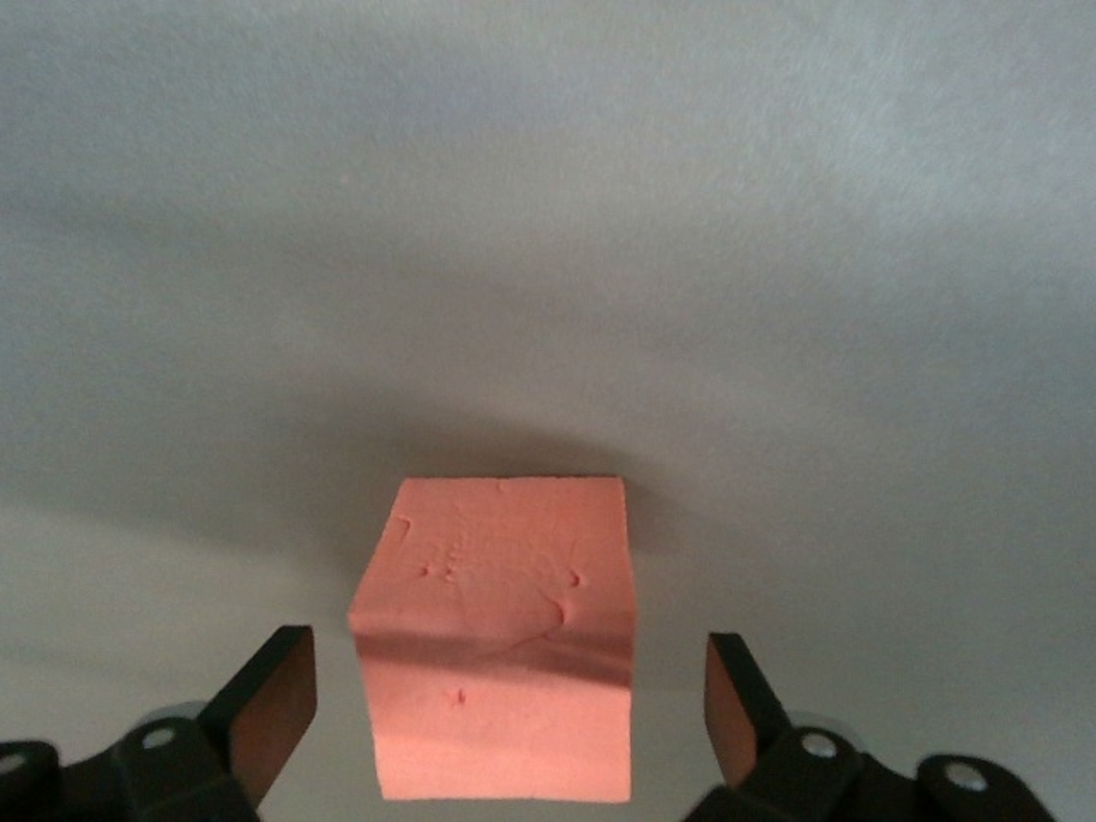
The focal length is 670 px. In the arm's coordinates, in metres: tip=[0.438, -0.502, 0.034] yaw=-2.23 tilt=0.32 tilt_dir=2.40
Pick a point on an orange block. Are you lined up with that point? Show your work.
Orange block: pixel (497, 643)
Spot straight below the gripper: (511, 669)
Error right in the picture ≈ 0.001 m
Error up in the picture ≈ 0.028 m
Picture right, in the arm's axes = (cos(yaw), sin(yaw)) = (cos(-2.23), sin(-2.23)) = (-0.612, -0.790)
Picture up, in the arm's axes = (-sin(yaw), cos(yaw)) = (0.790, -0.612)
Move = error right * picture right + error up * picture up = 0.001 * (-0.612, -0.790) + 0.028 * (0.790, -0.612) = (0.022, -0.018) m
New position = tip + move = (0.438, -0.502) + (0.022, -0.018) = (0.460, -0.520) m
Length of the move = sqrt(0.022^2 + (-0.018)^2) = 0.028 m
Lined up (within 0.02 m)? 0.028 >= 0.02, so no
